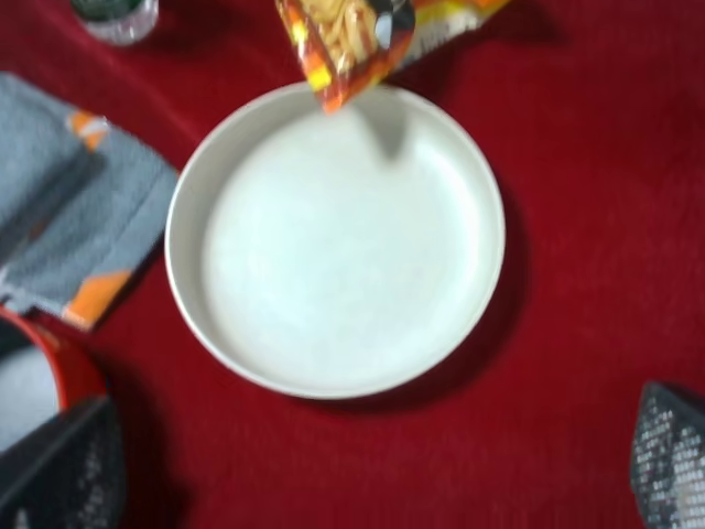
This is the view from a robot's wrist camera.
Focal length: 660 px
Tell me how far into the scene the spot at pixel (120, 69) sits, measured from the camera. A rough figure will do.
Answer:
About 0.49 m from the camera.
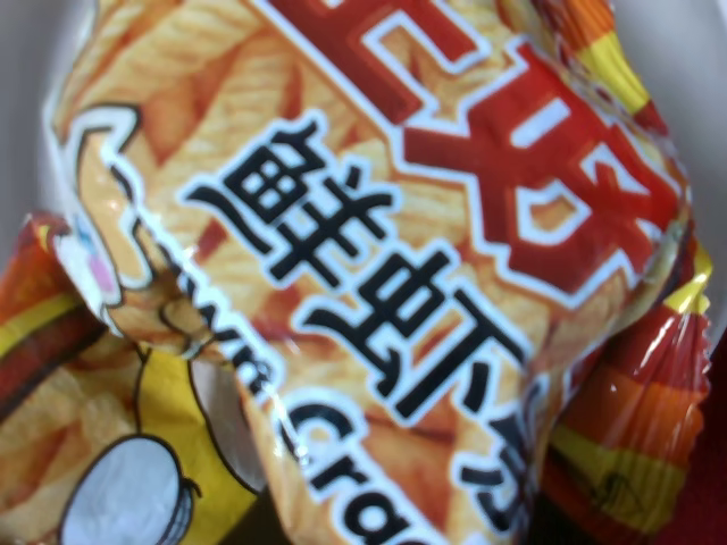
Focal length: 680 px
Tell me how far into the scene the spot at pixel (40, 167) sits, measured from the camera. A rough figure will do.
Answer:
About 0.20 m from the camera.
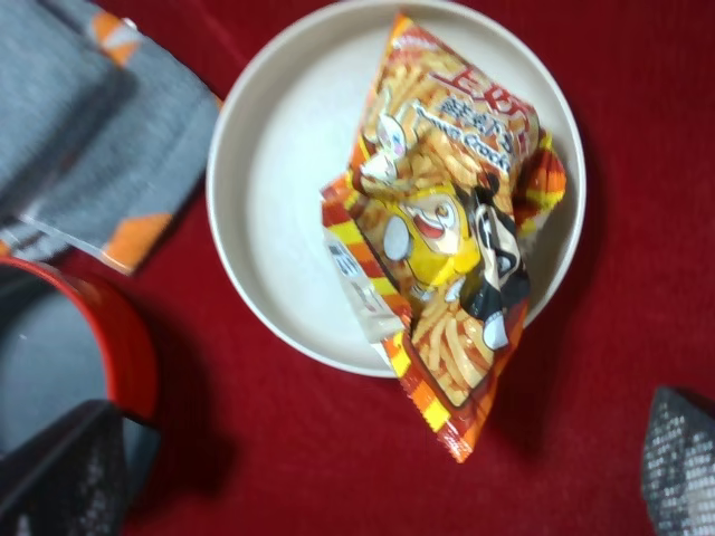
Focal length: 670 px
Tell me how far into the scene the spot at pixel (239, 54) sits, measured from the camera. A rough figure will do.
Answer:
About 0.42 m from the camera.
